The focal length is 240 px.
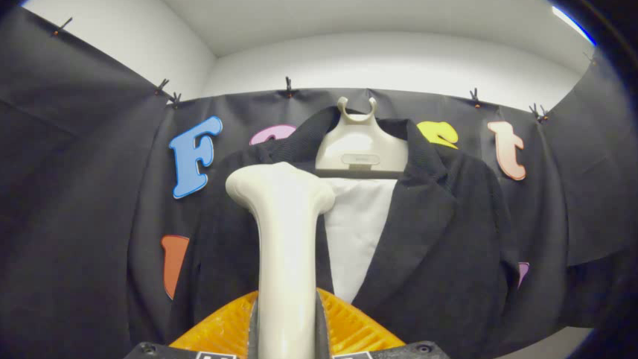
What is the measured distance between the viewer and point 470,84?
1.15 meters

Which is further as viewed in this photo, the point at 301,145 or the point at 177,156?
the point at 177,156

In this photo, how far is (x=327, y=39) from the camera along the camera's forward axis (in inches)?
63.97

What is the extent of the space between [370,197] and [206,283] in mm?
207

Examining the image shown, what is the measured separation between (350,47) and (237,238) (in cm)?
179.4

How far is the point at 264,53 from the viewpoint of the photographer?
174.8 cm

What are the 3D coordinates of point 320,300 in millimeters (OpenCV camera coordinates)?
(2, 72, 111)

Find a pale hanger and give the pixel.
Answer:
(360, 143)

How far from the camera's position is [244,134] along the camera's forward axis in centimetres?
85.9

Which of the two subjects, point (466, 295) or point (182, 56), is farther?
point (182, 56)

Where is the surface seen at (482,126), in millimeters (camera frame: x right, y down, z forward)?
(663, -251, 769)

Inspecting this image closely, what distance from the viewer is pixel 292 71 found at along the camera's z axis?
1.54m

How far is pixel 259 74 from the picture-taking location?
163.1cm

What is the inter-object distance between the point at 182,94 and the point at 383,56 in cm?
150.9

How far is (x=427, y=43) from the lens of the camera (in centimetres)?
136.4

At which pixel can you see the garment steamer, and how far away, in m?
(284, 281), 0.107 m

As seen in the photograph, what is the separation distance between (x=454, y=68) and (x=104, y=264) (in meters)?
2.11

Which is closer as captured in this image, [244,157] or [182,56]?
[244,157]

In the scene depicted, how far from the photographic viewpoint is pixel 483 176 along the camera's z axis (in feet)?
0.88

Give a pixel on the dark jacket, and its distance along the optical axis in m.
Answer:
(448, 236), 0.220 m
